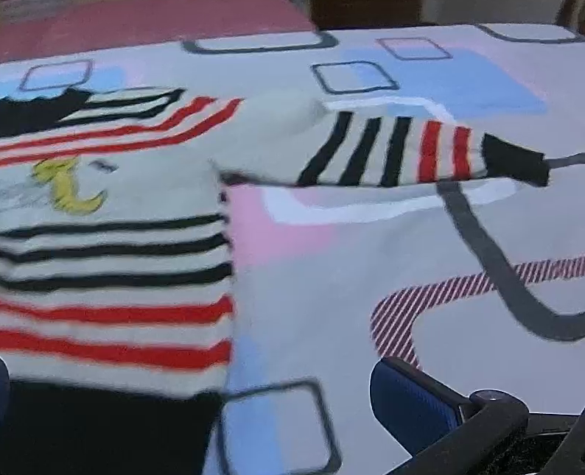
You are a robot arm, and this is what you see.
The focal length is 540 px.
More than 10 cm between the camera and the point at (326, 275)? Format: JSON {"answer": true}
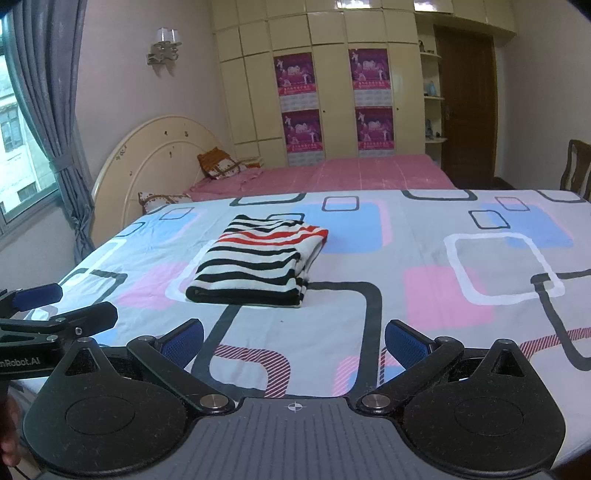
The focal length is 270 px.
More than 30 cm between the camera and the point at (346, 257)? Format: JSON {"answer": true}
